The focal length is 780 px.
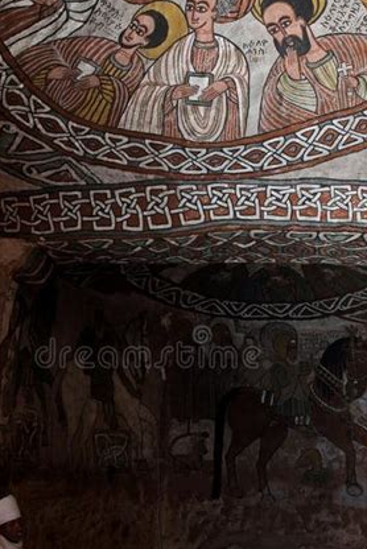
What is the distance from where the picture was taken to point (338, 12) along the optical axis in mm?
3888

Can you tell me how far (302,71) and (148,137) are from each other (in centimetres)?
98

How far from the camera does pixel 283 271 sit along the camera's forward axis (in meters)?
7.84

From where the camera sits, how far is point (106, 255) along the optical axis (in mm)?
6024

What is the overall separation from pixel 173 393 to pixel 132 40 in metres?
4.98

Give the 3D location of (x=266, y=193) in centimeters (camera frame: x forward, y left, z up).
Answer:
(510, -52, 51)

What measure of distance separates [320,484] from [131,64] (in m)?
5.36

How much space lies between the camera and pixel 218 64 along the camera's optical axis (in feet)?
14.0

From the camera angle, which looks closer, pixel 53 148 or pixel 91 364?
pixel 53 148

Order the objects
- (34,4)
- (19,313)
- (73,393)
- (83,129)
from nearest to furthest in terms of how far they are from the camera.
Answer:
(34,4), (83,129), (19,313), (73,393)

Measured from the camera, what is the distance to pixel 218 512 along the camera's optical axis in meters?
8.21

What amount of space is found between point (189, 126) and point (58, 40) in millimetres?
922

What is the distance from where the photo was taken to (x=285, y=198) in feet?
16.7

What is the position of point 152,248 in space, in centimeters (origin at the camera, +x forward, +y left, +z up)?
(577, 23, 18)

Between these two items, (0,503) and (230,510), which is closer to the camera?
(0,503)

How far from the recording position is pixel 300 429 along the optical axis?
27.1 feet

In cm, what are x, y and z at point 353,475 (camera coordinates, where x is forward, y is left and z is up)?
(800, -175, -207)

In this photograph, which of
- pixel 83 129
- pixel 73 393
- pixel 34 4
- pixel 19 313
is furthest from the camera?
pixel 73 393

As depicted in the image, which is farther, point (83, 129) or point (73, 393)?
point (73, 393)

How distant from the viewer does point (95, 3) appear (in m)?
3.86

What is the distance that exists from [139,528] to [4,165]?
14.7ft

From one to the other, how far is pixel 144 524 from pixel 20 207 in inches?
162

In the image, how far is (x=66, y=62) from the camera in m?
4.16
